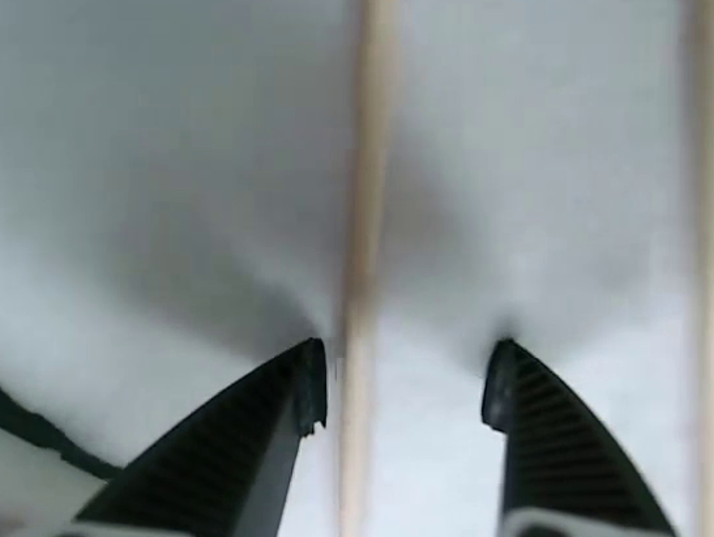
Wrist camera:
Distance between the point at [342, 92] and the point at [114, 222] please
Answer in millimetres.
52 millimeters

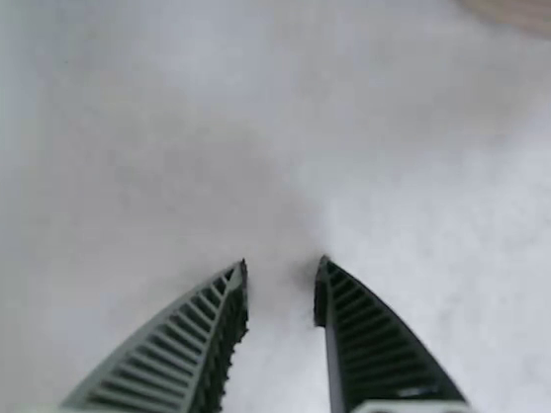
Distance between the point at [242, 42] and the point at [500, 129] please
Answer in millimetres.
71 millimeters

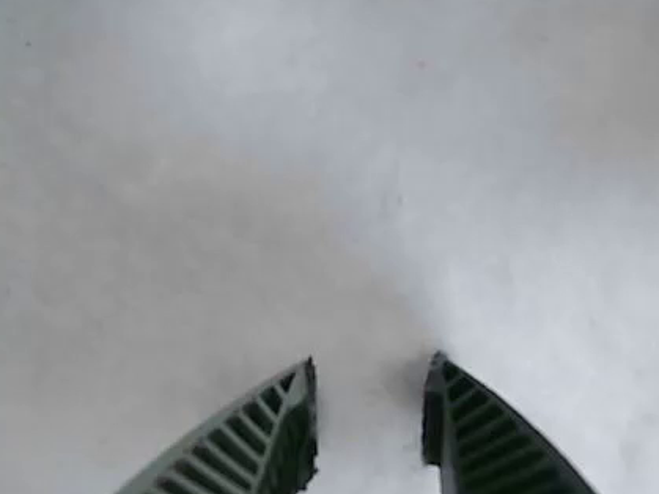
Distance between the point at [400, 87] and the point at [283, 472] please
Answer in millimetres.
65 millimeters

